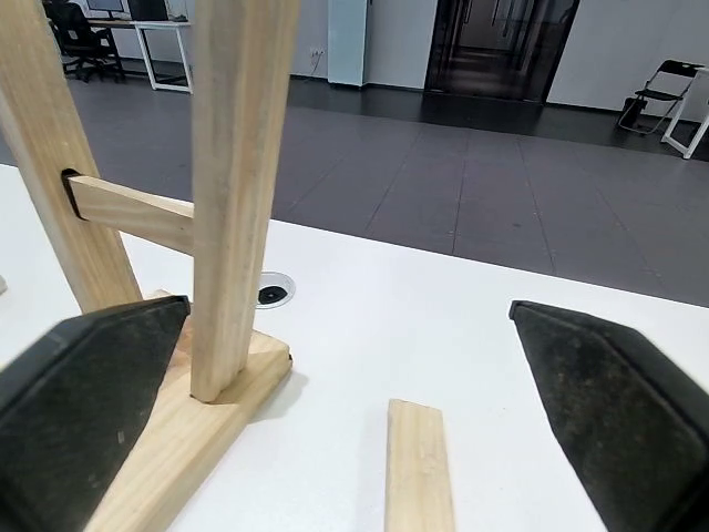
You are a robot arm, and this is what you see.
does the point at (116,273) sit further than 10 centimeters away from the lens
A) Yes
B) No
A)

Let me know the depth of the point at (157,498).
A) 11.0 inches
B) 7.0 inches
B)

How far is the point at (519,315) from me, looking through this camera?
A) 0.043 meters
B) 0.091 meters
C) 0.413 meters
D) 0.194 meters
B)

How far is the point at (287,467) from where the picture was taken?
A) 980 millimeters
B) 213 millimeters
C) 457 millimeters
B)

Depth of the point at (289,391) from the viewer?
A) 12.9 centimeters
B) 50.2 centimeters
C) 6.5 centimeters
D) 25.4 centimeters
D)

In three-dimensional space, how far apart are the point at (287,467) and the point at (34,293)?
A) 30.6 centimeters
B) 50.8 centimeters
A)

